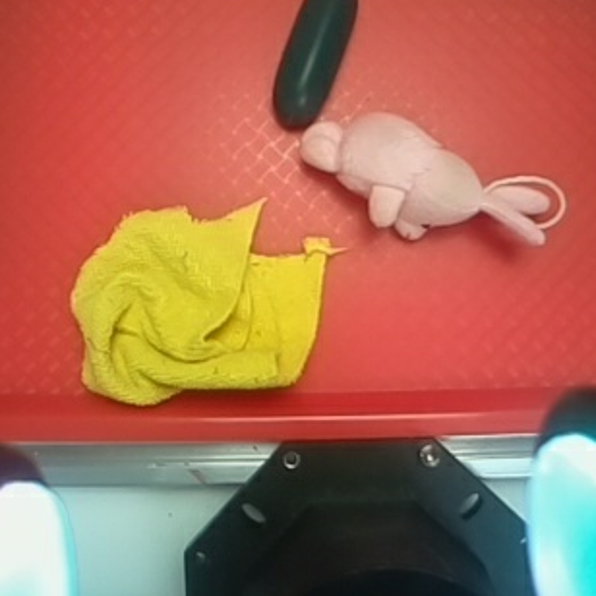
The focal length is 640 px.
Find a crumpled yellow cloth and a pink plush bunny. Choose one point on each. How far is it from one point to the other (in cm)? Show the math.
Crumpled yellow cloth: pixel (196, 306), depth ≈ 27.9 cm
Pink plush bunny: pixel (413, 173), depth ≈ 27.2 cm
Gap across the image ≈ 10.9 cm
Depth gap = 27.9 − 27.2 = 0.7 cm
Straight-line distance = √(gap across the image² + depth gap²) = √(10.9² + 0.7²) = 10.9 cm
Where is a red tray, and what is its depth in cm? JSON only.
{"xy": [66, 0], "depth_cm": 31.0}
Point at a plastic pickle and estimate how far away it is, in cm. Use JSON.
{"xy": [316, 53], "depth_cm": 29.5}
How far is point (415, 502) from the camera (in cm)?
27.3
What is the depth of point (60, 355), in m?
0.30
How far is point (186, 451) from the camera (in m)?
0.30
